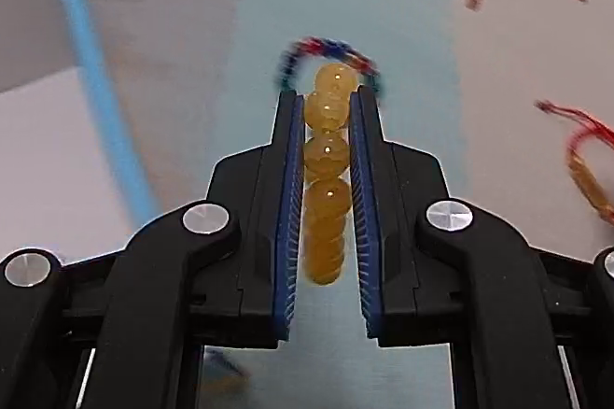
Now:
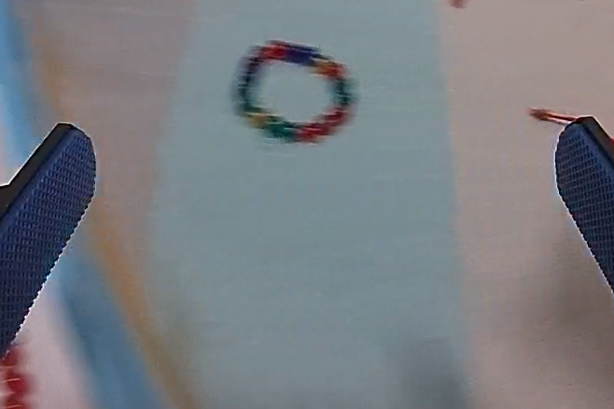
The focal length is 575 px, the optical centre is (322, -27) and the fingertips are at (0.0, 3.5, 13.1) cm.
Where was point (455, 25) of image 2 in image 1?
[471, 25]
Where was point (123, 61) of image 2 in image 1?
[174, 54]
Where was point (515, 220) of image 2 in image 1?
[523, 198]
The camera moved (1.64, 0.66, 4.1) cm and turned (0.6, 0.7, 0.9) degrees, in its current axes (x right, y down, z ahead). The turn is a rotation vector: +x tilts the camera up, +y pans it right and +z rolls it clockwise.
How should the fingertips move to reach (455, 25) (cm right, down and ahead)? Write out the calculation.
Same point in image 1: (471, 25)
Lens distortion: small
Corrected for the turn = (471, 25) rotated by (-0.6, -0.7, -0.9) degrees = (465, 29)
Parallax in x = 465 - 455 = 10 px
Pixels from centre = 465 - 322 = 143 px
Depth = (focal length × move right - pixels from centre × move ahead) / parallax = (575 × 1.64 - 143 × 4.1) / 10 = (943 - 586.3) / 10 = 356.7 / 10 = 35.7 cm
Right of the camera ≈ 8.4 cm
Down from the camera ≈ 3.3 cm
Offset = (right, down, depth) - fingertips = (8.4, 3.3, 35.7) - (0.0, 3.5, 13.1) = (8.4, -0.2, 22.6) cm
Is that point where the fingertips would close? no
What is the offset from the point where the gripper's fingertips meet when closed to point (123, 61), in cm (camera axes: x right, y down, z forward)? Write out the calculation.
Same point in image 1: (174, 54)
Lens distortion: too large to triangulate
Depth by eye ≈ 32.1 cm
Right of the camera ≈ -11.7 cm
Down from the camera ≈ 5.1 cm
Offset = (right, down, depth) - fingertips = (-11.7, 5.1, 32.1) - (0.0, 3.5, 13.1) = (-11.7, 1.6, 19.0) cm
Is that point where the fingertips would close? no
